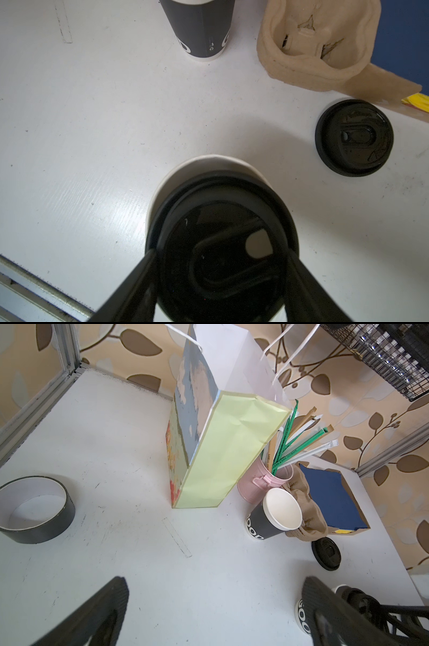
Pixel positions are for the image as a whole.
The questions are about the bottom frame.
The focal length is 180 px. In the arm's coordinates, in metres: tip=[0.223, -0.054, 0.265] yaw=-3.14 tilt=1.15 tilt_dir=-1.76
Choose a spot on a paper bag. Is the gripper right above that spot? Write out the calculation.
Paper bag: pixel (224, 449)
Spot straight below the gripper: (149, 616)
Gap right in the image: about 0.044 m
Gap up in the image: about 0.183 m
Image right, in the arm's axes = (cos(yaw), sin(yaw)) = (cos(-3.14), sin(-3.14)) = (-1.000, -0.002)
Image up, in the arm's axes = (-sin(yaw), cos(yaw)) = (0.002, -1.000)
Move = gap right * image right + gap up * image up = 0.044 * (-1.000, -0.002) + 0.183 * (0.002, -1.000) = (-0.044, -0.183) m
Target = tip + move = (0.223, -0.054) + (-0.044, -0.183) = (0.179, -0.237) m
Distance to move = sqrt((-0.044)^2 + (-0.183)^2) = 0.188 m
Lined up (within 0.02 m)? 0.188 >= 0.02, so no
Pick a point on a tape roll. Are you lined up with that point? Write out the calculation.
Tape roll: pixel (29, 509)
Spot straight below the gripper: (149, 616)
Gap right in the image: about -0.217 m
Gap up in the image: about 0.133 m
Image right, in the arm's axes = (cos(yaw), sin(yaw)) = (cos(-3.14), sin(-3.14)) = (-1.000, -0.002)
Image up, in the arm's axes = (-sin(yaw), cos(yaw)) = (0.002, -1.000)
Move = gap right * image right + gap up * image up = -0.217 * (-1.000, -0.002) + 0.133 * (0.002, -1.000) = (0.217, -0.133) m
Target = tip + move = (0.223, -0.054) + (0.217, -0.133) = (0.440, -0.187) m
Distance to move = sqrt(0.217^2 + (-0.133)^2) = 0.255 m
Lined up (within 0.02 m)? 0.255 >= 0.02, so no
